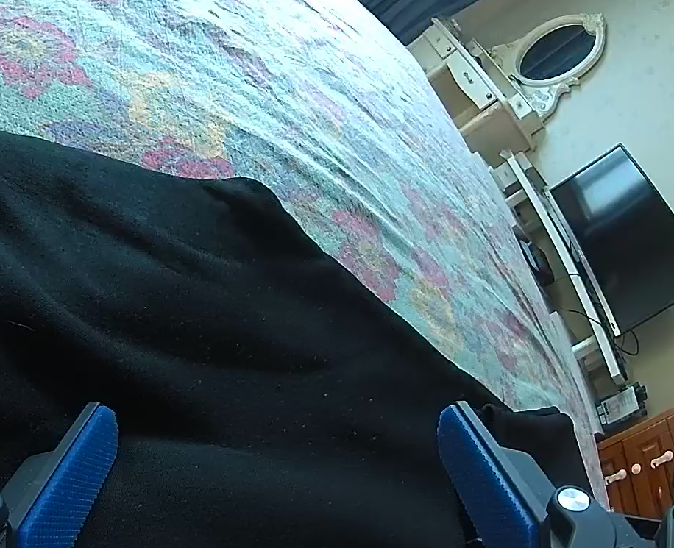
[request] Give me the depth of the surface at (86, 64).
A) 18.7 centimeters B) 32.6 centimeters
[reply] A
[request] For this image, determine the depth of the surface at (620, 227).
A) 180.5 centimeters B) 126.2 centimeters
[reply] A
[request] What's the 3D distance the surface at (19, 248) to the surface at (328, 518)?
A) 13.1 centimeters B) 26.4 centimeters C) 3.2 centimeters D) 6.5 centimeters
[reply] A
